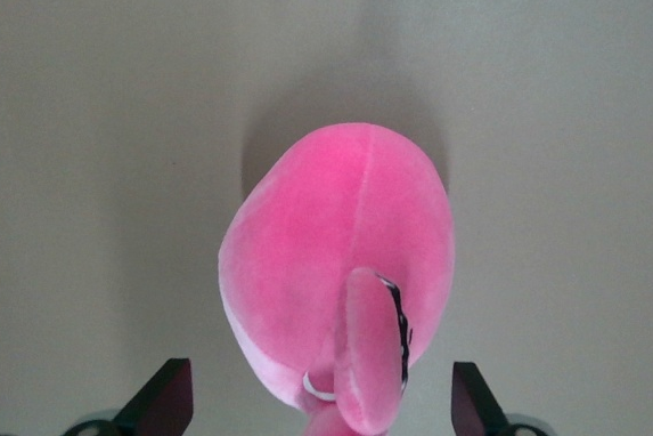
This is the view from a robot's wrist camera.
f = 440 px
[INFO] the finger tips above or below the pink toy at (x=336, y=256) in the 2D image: below
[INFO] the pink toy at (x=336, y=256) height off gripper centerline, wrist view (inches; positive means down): -2
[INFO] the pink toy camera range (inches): 8
